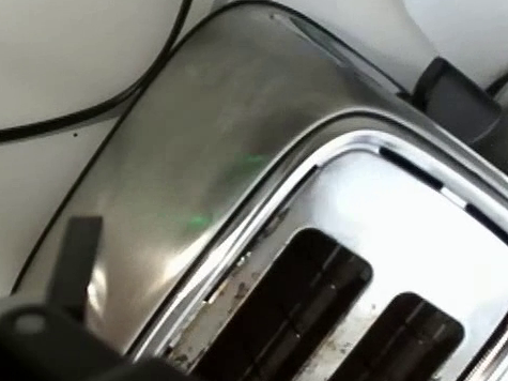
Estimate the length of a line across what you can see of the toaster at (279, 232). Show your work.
True span ≈ 21.8 cm
Opposite edges: (117, 124), (497, 378)
Span in pixels = sqrt((497 - 117)^2 + (378 - 124)^2) = 457 px
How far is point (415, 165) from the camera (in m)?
0.286
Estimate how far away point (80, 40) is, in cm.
43.6
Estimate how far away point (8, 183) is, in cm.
45.3
